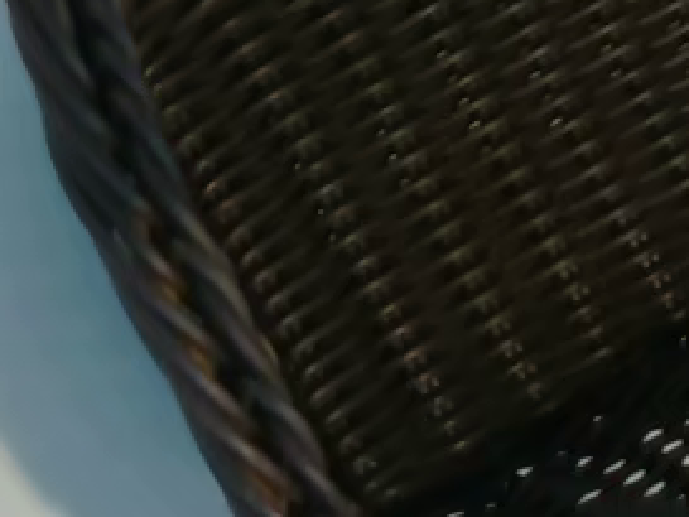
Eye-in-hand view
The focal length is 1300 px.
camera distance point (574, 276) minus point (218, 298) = 1.9 inches
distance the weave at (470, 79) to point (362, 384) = 1.7 inches
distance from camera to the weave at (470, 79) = 6.9 inches
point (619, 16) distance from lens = 7.0 inches
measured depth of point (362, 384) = 6.9 inches
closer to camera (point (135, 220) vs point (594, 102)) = point (135, 220)
